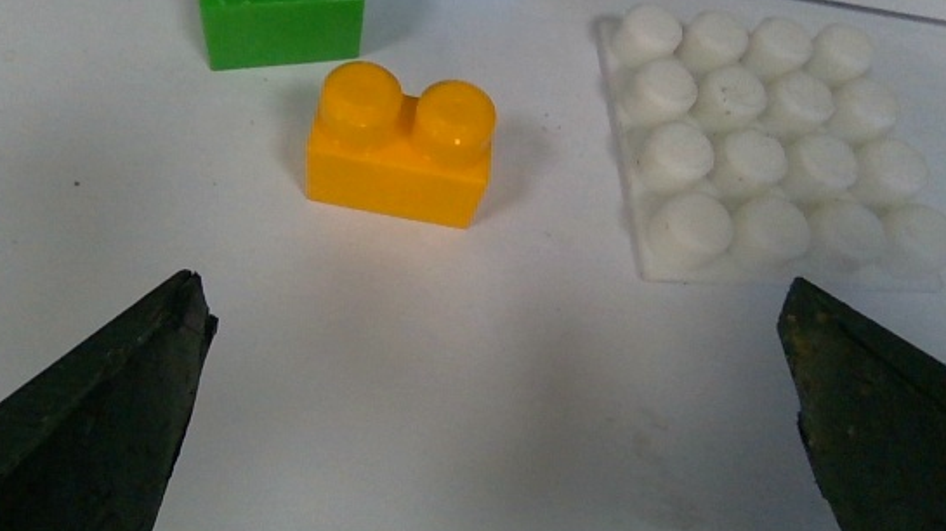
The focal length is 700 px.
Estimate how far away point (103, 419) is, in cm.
7.3
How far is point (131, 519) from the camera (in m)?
0.081
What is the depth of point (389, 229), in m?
0.263
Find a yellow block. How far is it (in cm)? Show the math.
Location: (400, 143)
Endpoints: (312, 126), (489, 161)
Size in the image = √((489 − 312)² + (161 − 126)²) = 180 px
Actual size ≈ 6.1 cm
Depth = focal length × actual size ÷ size in the image = 700 × 6.1 ÷ 180 = 23.7 cm
